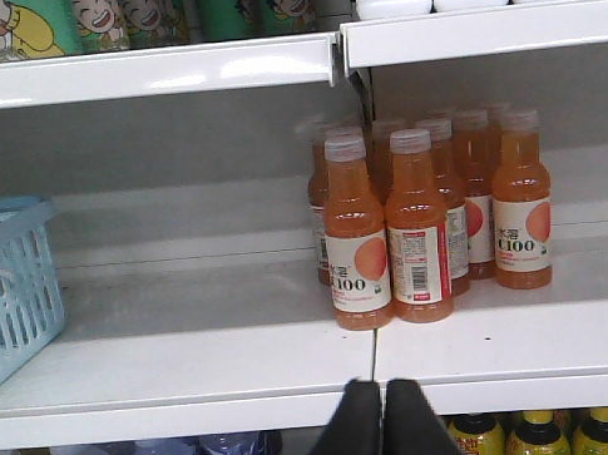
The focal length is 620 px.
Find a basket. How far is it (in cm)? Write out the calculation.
Location: (23, 307)
Edges: (23, 197), (23, 364)
Apparent span = 364 - 197 = 167 px
Actual span ≈ 18.3 cm
Distance = focal length · actual span / apparent span = 620 · 18.3 / 167 = 67.9 cm
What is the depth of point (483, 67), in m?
0.787
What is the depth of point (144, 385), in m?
0.591
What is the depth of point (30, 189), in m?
0.852
